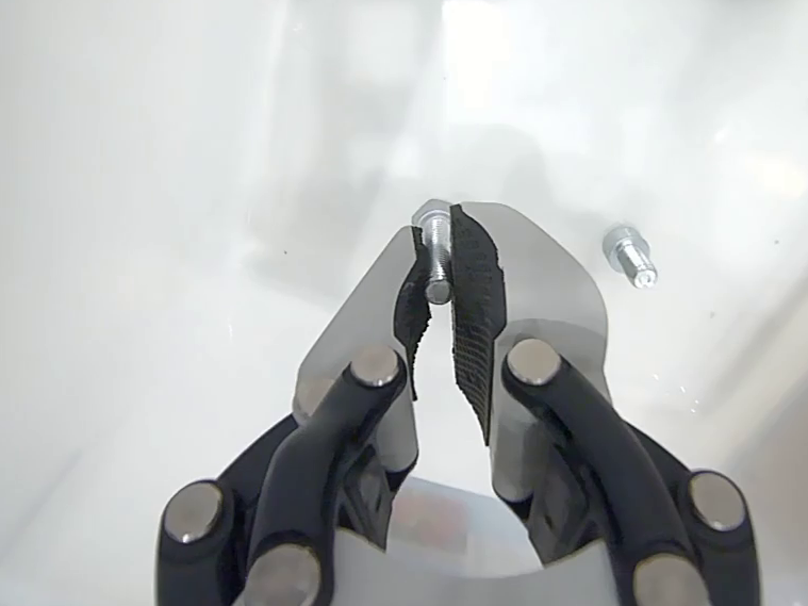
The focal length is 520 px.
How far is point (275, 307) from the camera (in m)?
0.17
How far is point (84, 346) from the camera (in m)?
0.17
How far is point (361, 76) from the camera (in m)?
0.13
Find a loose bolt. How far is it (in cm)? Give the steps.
Position in the image: (627, 255)
Edges: (613, 229), (650, 288)
Apparent size = sqrt((650 - 613)^2 + (288 - 229)^2) = 70 px
Physical size: about 2.0 cm
Depth = focal length * physical size / apparent size = 520 * 2.0 / 70 = 14.9 cm
